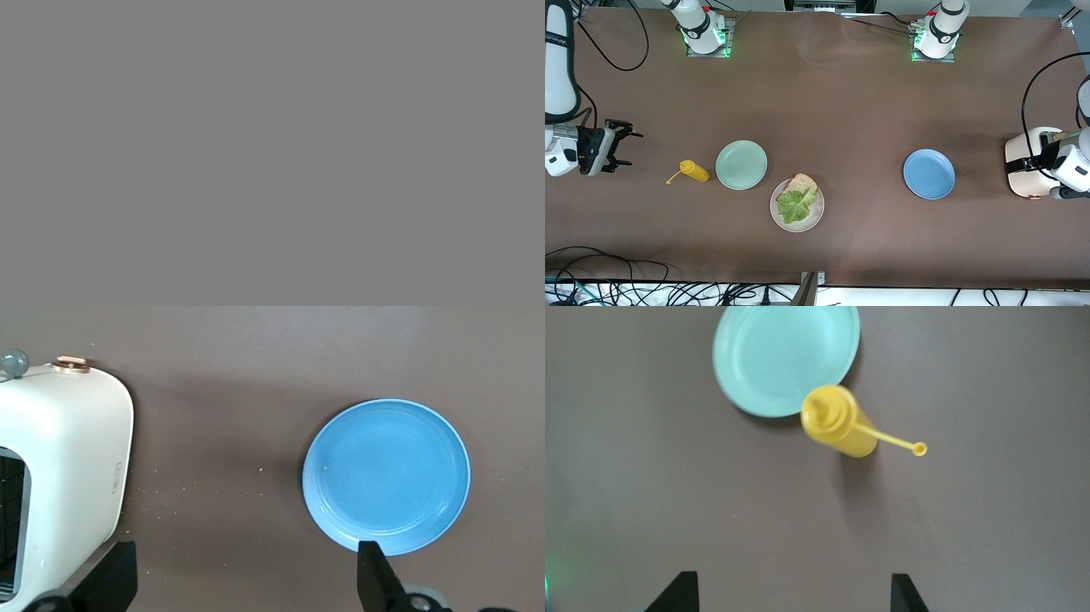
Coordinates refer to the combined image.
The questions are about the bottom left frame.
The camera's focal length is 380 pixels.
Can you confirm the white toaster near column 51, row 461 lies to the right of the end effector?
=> no
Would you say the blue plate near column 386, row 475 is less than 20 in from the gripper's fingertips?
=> yes
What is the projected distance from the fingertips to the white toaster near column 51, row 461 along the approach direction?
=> about 5.9 in
